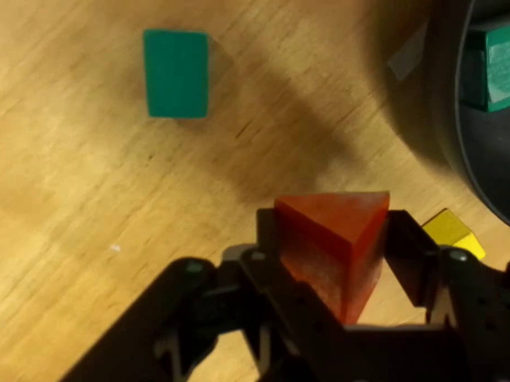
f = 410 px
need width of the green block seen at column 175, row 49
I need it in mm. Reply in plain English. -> A gripper closing on the green block seen at column 175, row 49 needs an opening of about 24 mm.
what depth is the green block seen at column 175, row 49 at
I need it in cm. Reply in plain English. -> From the viewpoint of this photo, the green block seen at column 175, row 49 is 15.4 cm away.
